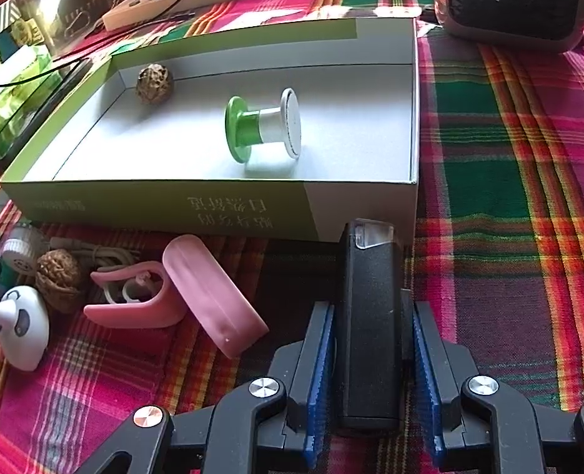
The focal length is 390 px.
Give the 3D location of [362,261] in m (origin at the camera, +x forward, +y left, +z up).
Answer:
(0.114, -0.021, -0.007)

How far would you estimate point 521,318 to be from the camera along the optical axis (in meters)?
0.12

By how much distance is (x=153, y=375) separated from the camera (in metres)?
0.14

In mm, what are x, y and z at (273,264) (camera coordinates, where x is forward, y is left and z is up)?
(155, 8, -11)

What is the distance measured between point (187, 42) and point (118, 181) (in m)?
0.15

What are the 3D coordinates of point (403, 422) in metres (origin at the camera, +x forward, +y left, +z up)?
(0.106, -0.032, -0.058)

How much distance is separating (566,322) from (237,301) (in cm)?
11.6

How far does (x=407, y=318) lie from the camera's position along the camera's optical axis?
4.15 inches

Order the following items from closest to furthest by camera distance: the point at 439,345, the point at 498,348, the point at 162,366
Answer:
the point at 439,345
the point at 498,348
the point at 162,366

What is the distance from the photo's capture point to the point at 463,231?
0.14 metres

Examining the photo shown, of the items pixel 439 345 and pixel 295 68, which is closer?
pixel 439 345

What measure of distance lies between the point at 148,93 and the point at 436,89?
19.1 cm

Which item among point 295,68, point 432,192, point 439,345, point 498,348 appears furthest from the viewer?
point 295,68

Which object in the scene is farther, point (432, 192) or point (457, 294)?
point (432, 192)

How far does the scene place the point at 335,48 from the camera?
0.23 m

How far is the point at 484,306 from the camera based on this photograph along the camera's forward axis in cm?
12.4

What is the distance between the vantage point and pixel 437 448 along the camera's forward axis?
63 millimetres

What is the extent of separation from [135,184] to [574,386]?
182 mm

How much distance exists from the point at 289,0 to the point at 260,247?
320 millimetres

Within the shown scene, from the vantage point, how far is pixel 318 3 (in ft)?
1.11

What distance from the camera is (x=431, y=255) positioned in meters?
0.14

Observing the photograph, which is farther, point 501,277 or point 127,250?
point 127,250

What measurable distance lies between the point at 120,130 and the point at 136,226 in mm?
108
